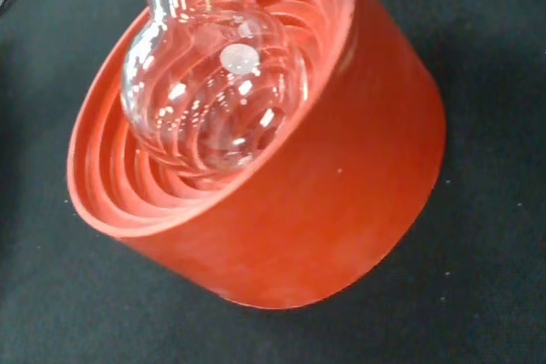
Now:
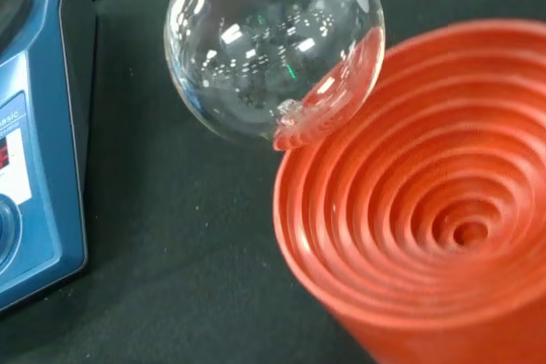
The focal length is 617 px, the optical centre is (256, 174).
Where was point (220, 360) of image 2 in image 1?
[84, 335]
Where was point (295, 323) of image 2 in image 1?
[147, 280]
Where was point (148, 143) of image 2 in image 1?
[24, 153]
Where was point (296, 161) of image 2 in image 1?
[91, 114]
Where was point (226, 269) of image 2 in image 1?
[89, 248]
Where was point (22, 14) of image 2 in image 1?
out of view
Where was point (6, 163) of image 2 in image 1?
out of view
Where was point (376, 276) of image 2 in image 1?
[167, 200]
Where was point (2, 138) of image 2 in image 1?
out of view
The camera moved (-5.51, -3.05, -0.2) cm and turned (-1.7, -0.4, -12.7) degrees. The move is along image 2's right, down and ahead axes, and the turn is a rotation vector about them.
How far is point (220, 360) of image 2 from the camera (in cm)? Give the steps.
Same point in image 1: (84, 335)
Lens distortion: small
Without the rotation = (84, 335) rotated by (1.7, 0.4, 12.7) degrees = (61, 275)
Shift in x = 61 - 220 = -159 px
Pixels from centre = 61 - 256 = -195 px
Depth = (focal length * move right - pixels from centre * move ahead) / shift = (617 * (-5.51) - (-195) * (-0.2)) / (-159) = (-3399.67 - 39) / (-159) = -3438.67 / (-159) = 21.6 cm
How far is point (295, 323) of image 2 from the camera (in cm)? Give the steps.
Same point in image 1: (147, 280)
Lens distortion: small
Without the rotation = (147, 280) rotated by (1.7, 0.4, 12.7) degrees = (133, 235)
Shift in x = 133 - 295 = -162 px
Pixels from centre = 133 - 256 = -123 px
Depth = (focal length * move right - pixels from centre * move ahead) / shift = (617 * (-5.51) - (-123) * (-0.2)) / (-162) = (-3399.67 - 24.6) / (-162) = -3424.27 / (-162) = 21.1 cm
